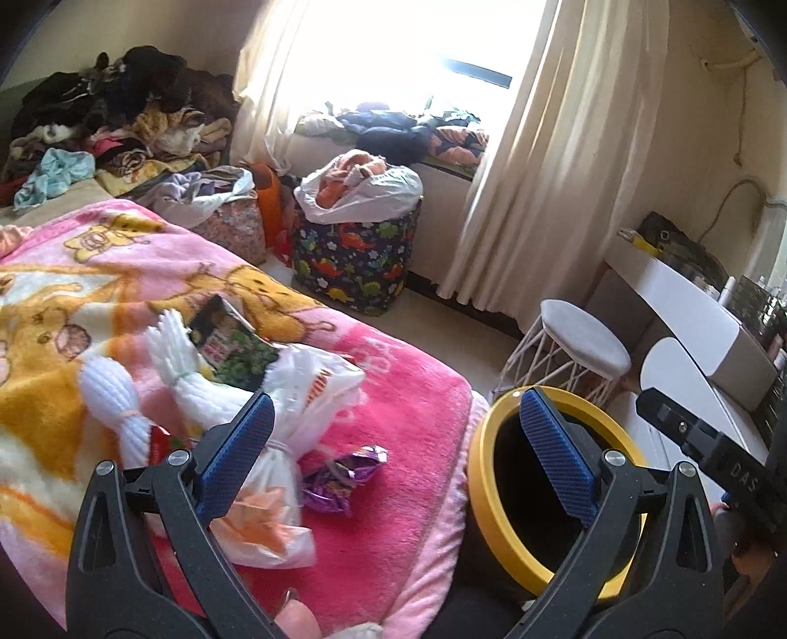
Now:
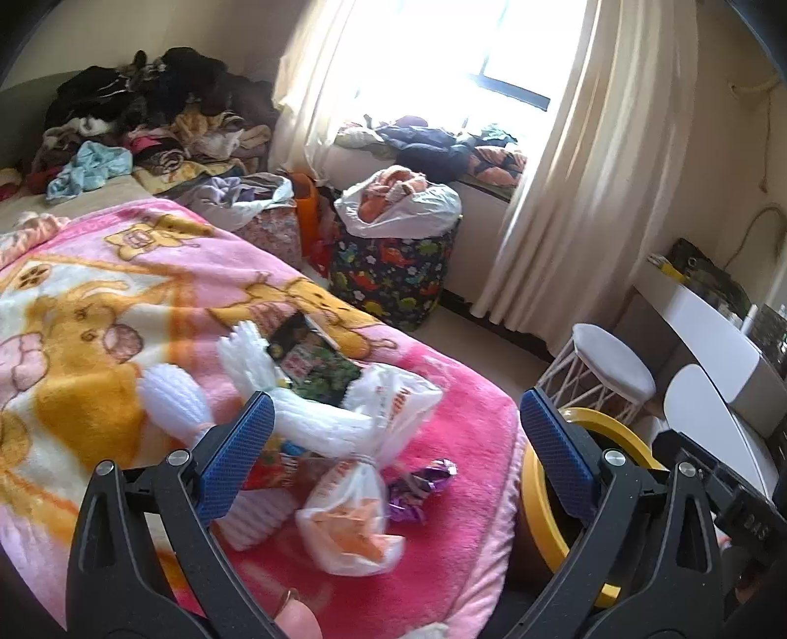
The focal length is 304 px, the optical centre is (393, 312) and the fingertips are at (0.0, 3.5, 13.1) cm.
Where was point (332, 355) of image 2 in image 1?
[248, 338]
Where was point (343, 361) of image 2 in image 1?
[259, 343]
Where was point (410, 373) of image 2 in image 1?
[333, 354]
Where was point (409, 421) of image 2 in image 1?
[326, 403]
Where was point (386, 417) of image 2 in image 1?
[299, 400]
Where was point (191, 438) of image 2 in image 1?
[117, 426]
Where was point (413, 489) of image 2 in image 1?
[339, 477]
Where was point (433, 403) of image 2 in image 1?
[353, 385]
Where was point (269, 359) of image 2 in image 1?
[191, 345]
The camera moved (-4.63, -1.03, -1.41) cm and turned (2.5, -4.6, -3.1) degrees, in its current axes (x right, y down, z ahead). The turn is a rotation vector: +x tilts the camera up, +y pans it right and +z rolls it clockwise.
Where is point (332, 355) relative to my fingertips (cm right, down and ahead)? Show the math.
Match in image 1: (248, 338)
Lens distortion: too large to triangulate
Depth ≈ 23.3 cm
Right of the camera ≈ -4.8 cm
Down from the camera ≈ 3.4 cm
Offset = (right, down, depth) - fingertips = (-4.8, 3.4, 23.3) - (0.0, 3.5, 13.1) = (-4.8, -0.1, 10.2) cm
Would closing now pinch that exact spot? no
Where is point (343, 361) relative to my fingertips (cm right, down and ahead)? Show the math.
Match in image 1: (259, 343)
Lens distortion: too large to triangulate
Depth ≈ 23.5 cm
Right of the camera = (x - centre x) × depth / focal length = (343 - 393) × 23.5 / 304 = -3.9 cm
Down from the camera = (y - centre y) × depth / focal length = (361 - 312) × 23.5 / 304 = 3.8 cm
Offset = (right, down, depth) - fingertips = (-3.9, 3.8, 23.5) - (0.0, 3.5, 13.1) = (-3.9, 0.3, 10.4) cm
Would closing now pinch that exact spot? no
